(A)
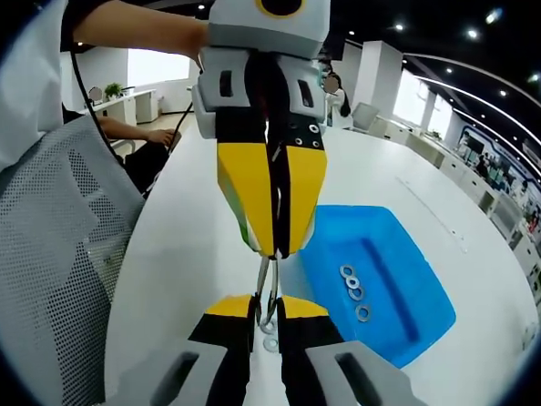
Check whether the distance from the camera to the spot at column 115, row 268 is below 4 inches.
No.

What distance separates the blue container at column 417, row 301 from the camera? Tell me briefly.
Around 5.5 inches.

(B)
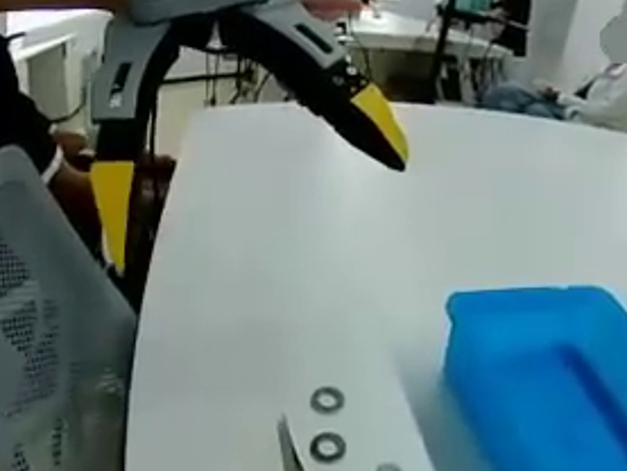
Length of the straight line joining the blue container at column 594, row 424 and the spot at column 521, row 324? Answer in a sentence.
It's about 3.2 inches.

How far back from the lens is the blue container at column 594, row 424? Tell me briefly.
9.3 inches.

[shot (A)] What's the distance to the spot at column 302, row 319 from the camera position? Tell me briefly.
3.0 inches from the camera.

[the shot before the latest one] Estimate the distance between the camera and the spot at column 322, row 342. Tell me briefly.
Somewhere near 2.3 inches.

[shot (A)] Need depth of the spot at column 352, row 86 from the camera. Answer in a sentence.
I'd estimate 146.1 inches.

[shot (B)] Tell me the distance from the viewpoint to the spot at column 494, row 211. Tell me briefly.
Depth: 19.2 inches.

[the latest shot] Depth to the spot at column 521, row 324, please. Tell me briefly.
11.1 inches from the camera.

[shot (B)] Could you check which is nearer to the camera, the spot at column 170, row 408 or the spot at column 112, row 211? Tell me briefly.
The spot at column 112, row 211.

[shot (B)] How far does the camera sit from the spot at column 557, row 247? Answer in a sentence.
It's roughly 17.0 inches from the lens.

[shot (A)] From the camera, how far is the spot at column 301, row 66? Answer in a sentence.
It's 4.2 inches away.

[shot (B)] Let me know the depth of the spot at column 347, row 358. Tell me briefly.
About 11.6 inches from the camera.

